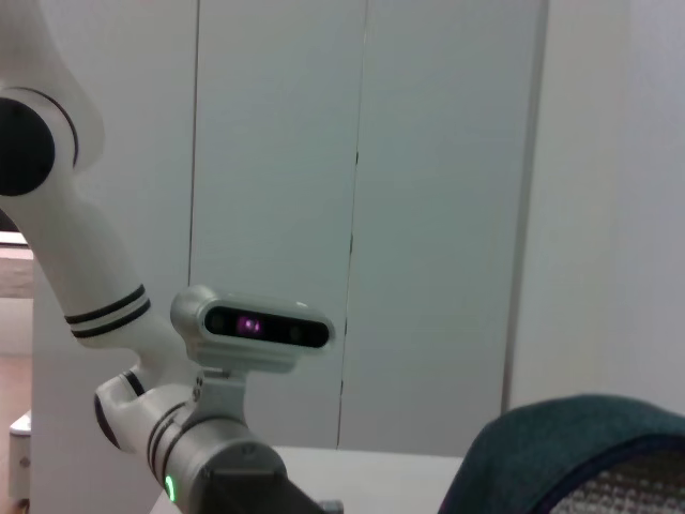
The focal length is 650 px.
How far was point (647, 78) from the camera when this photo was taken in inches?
34.35

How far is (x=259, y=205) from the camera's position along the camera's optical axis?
52.24 inches

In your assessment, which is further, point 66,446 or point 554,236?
point 66,446

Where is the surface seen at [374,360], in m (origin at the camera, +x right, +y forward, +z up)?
(0.051, 1.339, -0.208)

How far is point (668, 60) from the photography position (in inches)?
32.42

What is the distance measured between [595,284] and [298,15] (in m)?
0.775

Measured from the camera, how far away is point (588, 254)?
3.342 feet

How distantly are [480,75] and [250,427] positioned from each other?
2.824 feet

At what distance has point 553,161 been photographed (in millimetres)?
1188

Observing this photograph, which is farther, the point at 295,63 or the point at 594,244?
the point at 295,63

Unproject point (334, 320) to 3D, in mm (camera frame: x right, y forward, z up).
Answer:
(-31, 1338, -126)

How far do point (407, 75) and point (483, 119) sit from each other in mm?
176

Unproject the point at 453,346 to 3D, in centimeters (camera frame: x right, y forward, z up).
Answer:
(21.3, 133.1, -17.8)

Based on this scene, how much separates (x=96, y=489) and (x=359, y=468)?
1.063 metres

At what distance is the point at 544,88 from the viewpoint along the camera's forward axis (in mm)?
1260

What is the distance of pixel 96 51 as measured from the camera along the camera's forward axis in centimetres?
130.4

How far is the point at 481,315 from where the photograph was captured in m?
1.325

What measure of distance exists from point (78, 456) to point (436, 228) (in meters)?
0.955

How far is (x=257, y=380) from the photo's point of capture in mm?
1355

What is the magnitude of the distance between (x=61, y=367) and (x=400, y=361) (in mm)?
757

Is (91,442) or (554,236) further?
(91,442)
